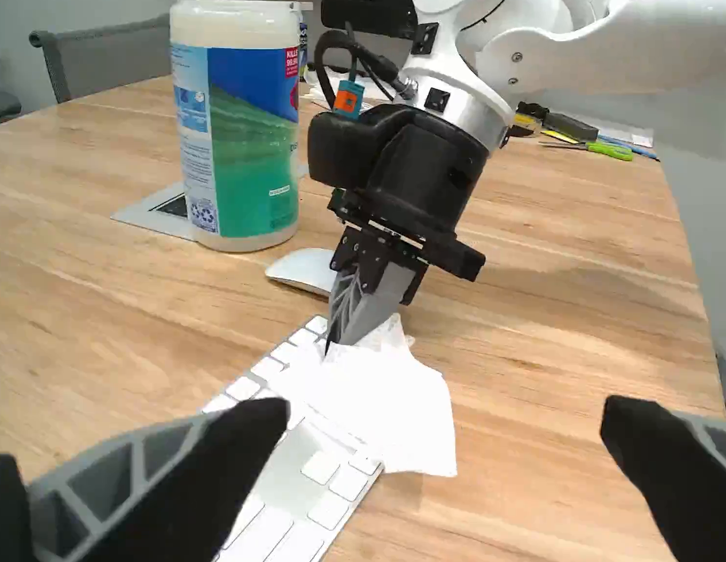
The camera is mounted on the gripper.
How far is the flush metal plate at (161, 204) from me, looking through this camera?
55.3 cm
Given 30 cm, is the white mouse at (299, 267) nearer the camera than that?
Nope
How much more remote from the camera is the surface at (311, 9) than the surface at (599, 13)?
99.5 cm
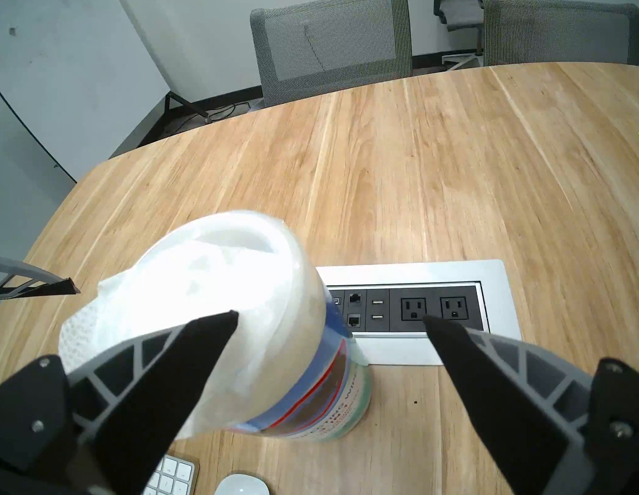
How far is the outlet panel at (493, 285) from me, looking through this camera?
31.3 cm
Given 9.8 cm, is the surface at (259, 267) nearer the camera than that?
Nope
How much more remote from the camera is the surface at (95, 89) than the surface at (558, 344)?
147.1 cm
